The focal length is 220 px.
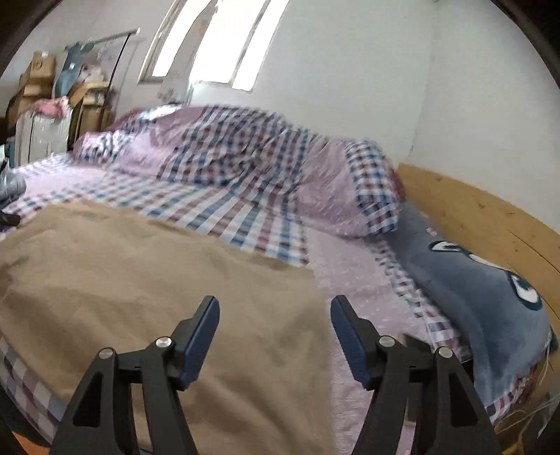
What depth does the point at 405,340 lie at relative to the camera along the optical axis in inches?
10.90

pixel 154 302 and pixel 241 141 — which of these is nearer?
pixel 154 302

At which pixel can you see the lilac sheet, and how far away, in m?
(353, 280), 0.450 m

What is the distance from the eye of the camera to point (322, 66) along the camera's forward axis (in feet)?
3.390

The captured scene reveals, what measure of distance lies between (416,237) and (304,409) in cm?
73.7

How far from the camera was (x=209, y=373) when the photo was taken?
6.44 inches

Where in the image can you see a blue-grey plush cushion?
[482,290]

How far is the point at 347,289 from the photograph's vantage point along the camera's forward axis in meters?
0.402

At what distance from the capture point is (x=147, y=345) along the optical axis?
6.41 inches

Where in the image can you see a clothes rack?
(114,36)

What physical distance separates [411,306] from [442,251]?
26.6 centimetres

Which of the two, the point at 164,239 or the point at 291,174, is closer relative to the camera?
the point at 164,239

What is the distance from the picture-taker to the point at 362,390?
0.190 metres

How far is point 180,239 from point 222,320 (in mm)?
198

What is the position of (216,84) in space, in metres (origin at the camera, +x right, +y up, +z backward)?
(-0.404, 1.068, -1.118)

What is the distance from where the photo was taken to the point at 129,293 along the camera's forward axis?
0.658 ft

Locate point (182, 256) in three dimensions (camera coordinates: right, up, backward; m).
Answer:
(-0.140, -0.019, -0.300)

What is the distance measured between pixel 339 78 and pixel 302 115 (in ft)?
1.255

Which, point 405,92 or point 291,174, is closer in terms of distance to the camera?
point 291,174

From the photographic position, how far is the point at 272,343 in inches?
8.35
